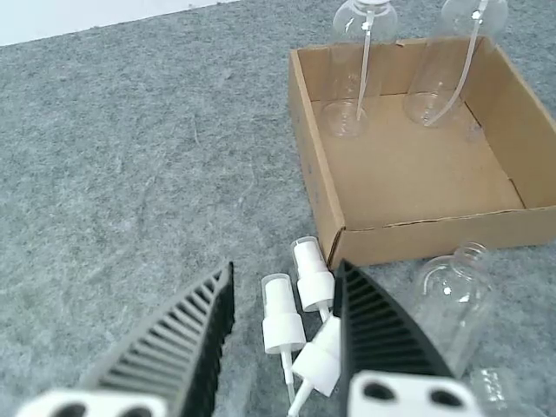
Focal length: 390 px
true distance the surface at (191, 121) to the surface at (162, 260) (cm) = 13.9
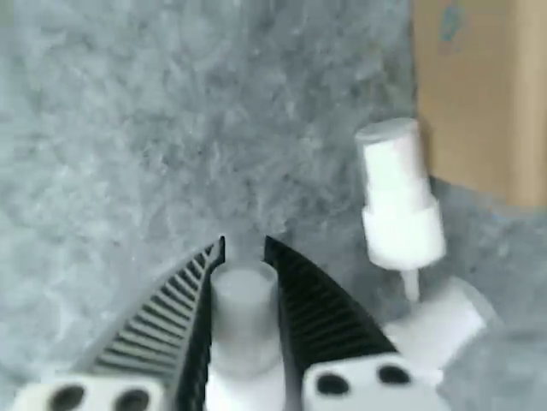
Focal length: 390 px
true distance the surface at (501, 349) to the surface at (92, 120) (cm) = 16.4
